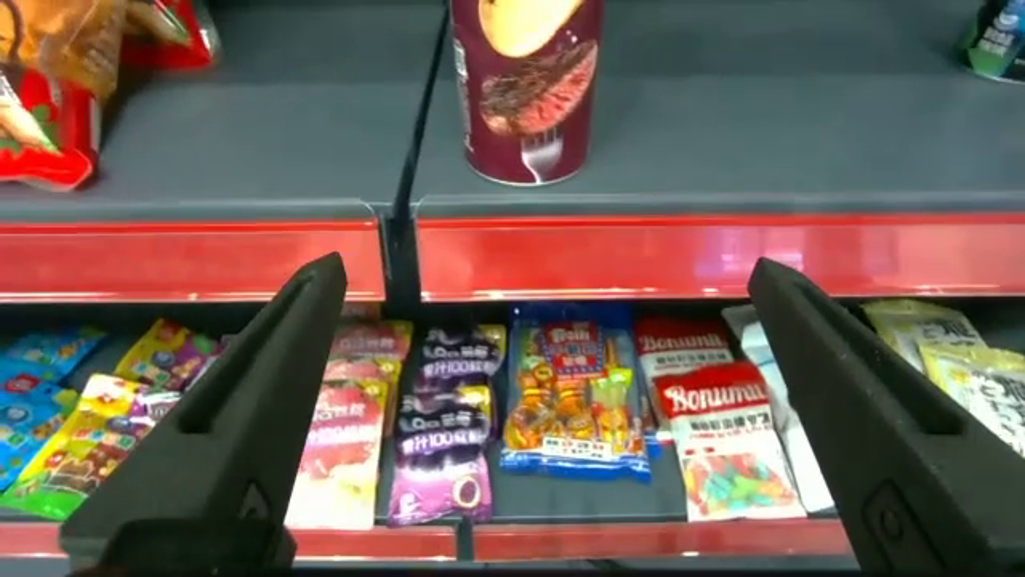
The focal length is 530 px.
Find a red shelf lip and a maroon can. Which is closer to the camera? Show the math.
Red shelf lip: at (673, 255), depth ~ 25.0 cm
Maroon can: at (526, 80), depth ~ 22.1 cm
Depths: 22.1 < 25.0
Answer: maroon can
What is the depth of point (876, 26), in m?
0.394
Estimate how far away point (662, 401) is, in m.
0.600
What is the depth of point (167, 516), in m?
0.063
